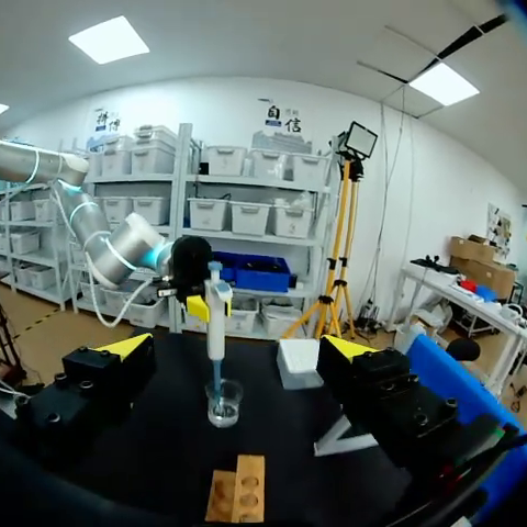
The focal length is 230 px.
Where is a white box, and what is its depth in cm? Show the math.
Position in the image: (249, 216)
Edges: (232, 217), (267, 220)
Apparent size = sqrt((267 - 232)^2 + (220 - 217)^2) = 35 px
Real size ≈ 25.0 cm
Depth = focal length * real size / apparent size = 230 * 25.0 / 35 = 164.3 cm
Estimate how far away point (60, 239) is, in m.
2.20
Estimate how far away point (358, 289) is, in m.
2.31
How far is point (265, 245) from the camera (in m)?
2.27
